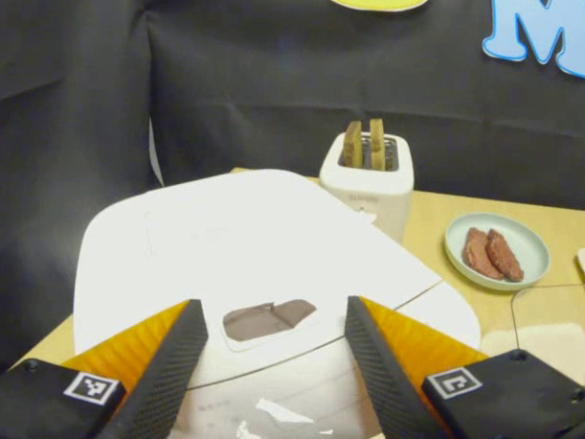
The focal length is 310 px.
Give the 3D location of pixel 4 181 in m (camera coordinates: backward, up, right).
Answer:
(-0.504, 0.072, -0.716)

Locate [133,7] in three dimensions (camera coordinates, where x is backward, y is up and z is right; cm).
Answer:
(-62.2, 72.4, -48.4)

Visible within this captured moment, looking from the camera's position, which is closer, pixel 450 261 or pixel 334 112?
pixel 450 261

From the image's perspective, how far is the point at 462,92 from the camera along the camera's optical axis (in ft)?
1.899

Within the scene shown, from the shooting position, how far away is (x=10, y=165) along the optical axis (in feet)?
1.663

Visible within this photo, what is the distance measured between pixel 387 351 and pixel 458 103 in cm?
70.6

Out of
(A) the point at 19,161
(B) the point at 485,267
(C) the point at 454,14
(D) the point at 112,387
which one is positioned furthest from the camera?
(A) the point at 19,161

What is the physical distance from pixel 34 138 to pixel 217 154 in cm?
54.7

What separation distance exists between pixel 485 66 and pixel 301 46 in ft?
1.511

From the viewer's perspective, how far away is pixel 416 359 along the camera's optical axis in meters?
0.097

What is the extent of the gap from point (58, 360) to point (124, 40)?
3.089ft

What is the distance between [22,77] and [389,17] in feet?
3.005

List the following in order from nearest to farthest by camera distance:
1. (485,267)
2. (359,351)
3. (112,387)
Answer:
(112,387), (359,351), (485,267)

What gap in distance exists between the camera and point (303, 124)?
75.2 centimetres

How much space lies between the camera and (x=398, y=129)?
0.685 meters

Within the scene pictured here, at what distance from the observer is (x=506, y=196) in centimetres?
66.8

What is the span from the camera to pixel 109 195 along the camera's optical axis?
0.832 meters

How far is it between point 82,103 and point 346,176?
763mm

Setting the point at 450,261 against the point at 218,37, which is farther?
the point at 218,37

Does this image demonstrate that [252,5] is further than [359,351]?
Yes

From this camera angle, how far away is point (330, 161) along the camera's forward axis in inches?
15.60

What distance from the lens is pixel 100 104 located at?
692mm

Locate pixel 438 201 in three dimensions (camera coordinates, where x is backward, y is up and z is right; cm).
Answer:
(-62.1, 3.4, 32.2)
